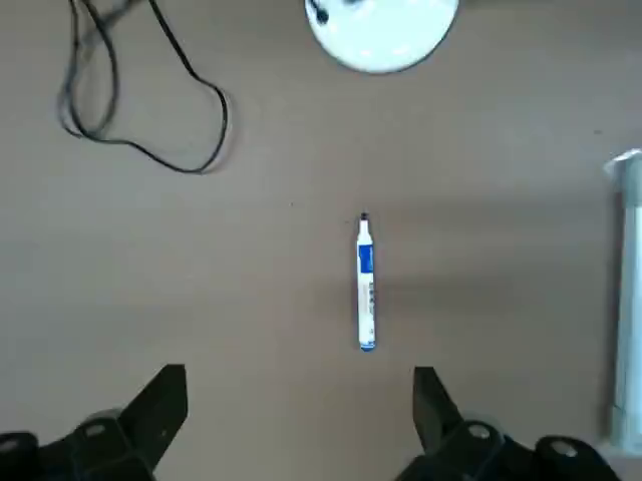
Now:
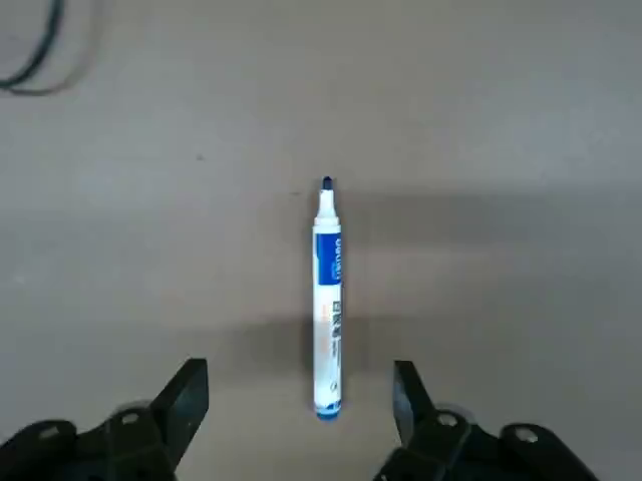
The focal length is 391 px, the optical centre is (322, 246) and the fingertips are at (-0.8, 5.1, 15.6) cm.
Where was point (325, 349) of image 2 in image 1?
[365, 309]
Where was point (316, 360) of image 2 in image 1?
[360, 315]
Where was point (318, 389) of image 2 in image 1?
[361, 332]
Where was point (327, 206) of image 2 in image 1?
[364, 230]
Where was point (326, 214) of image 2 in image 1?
[364, 234]
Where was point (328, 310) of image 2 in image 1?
[366, 287]
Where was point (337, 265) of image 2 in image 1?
[371, 261]
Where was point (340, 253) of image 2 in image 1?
[372, 255]
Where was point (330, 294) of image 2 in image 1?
[367, 278]
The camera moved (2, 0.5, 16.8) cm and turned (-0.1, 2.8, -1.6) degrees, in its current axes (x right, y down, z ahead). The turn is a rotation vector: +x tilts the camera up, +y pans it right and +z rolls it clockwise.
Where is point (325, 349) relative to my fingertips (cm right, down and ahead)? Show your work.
Match in image 1: (365, 309)
Lens distortion: small
Corrected for the turn = (365, 309) rotated by (0.1, -2.8, 1.6) degrees = (344, 309)
Shift in y = 309 - 349 = -40 px
Pixels from centre = 309 - 246 = 63 px
Depth = (focal length × move down - pixels from centre × move ahead) / shift = (391 × 0.5 - 63 × 16.8) / (-40) = (195.5 - 1058.4) / (-40) = -862.9 / (-40) = 21.6 cm
Right of the camera = (x - centre x) × depth / focal length = (325 - 322) × 21.6 / 391 = 0.2 cm
Down from the camera = (y - centre y) × depth / focal length = (349 - 246) × 21.6 / 391 = 5.7 cm
Offset = (right, down, depth) - fingertips = (0.2, 5.7, 21.6) - (-0.8, 5.1, 15.6) = (1.0, 0.6, 6.0) cm
Is that point where the fingertips would close? no
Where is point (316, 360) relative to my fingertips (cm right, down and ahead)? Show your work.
Match in image 1: (360, 315)
Lens distortion: small
Corrected for the turn = (360, 315) rotated by (0.1, -2.8, 1.6) degrees = (339, 315)
Shift in y = 315 - 360 = -45 px
Pixels from centre = 315 - 246 = 69 px
Depth = (focal length × move down - pixels from centre × move ahead) / shift = (391 × 0.5 - 69 × 16.8) / (-45) = (195.5 - 1159.2) / (-45) = -963.7 / (-45) = 21.4 cm
Right of the camera = (x - centre x) × depth / focal length = (316 - 322) × 21.4 / 391 = -0.3 cm
Down from the camera = (y - centre y) × depth / focal length = (360 - 246) × 21.4 / 391 = 6.2 cm
Offset = (right, down, depth) - fingertips = (-0.3, 6.2, 21.4) - (-0.8, 5.1, 15.6) = (0.5, 1.1, 5.8) cm
Is that point where the fingertips would close? no
